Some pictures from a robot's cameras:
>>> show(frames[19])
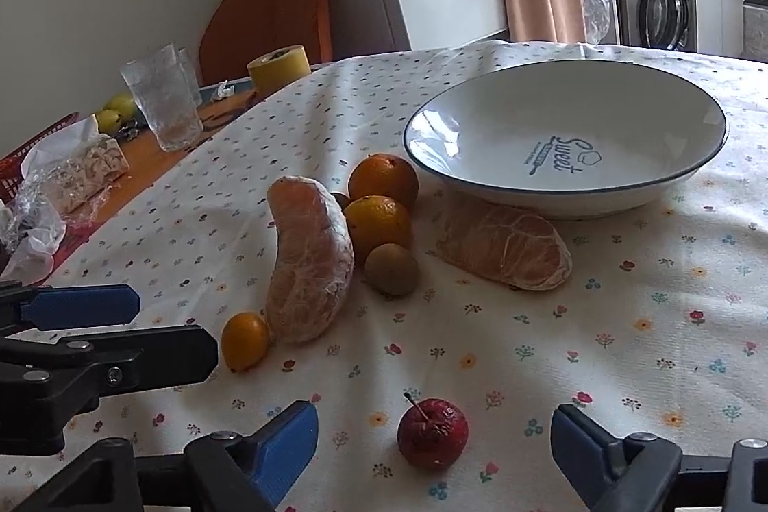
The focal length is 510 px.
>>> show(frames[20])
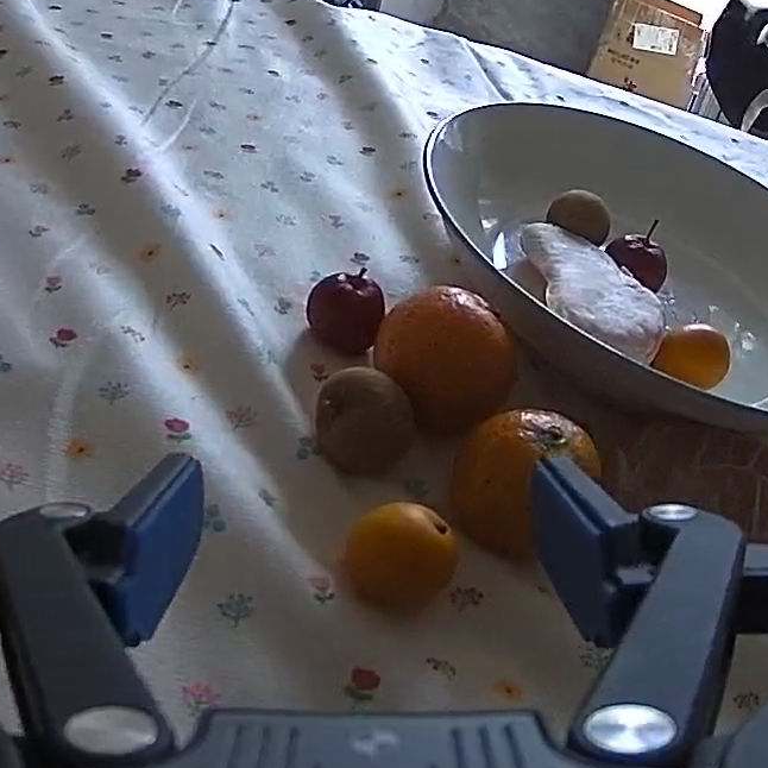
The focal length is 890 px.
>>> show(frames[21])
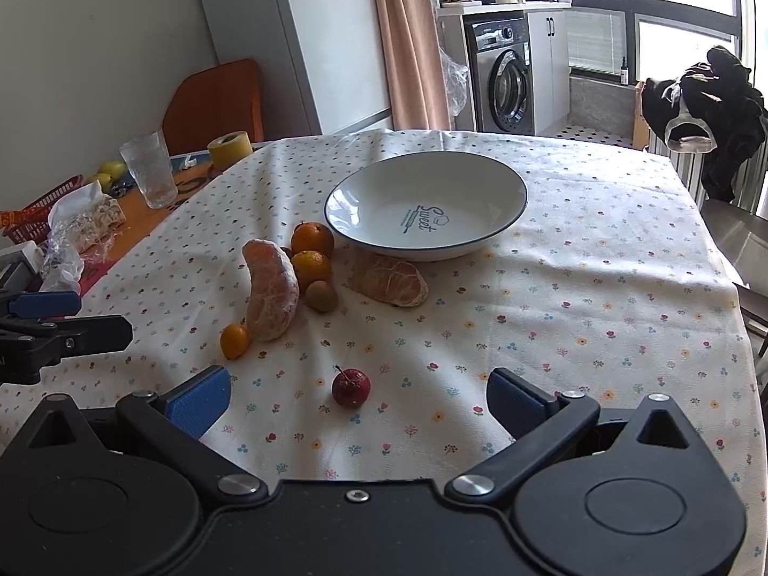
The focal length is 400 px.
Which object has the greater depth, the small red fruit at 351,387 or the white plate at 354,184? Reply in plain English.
The white plate, I'd say.
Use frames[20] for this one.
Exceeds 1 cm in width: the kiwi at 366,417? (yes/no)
Yes
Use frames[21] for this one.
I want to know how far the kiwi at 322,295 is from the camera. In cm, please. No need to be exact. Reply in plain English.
Somewhere near 33 cm.
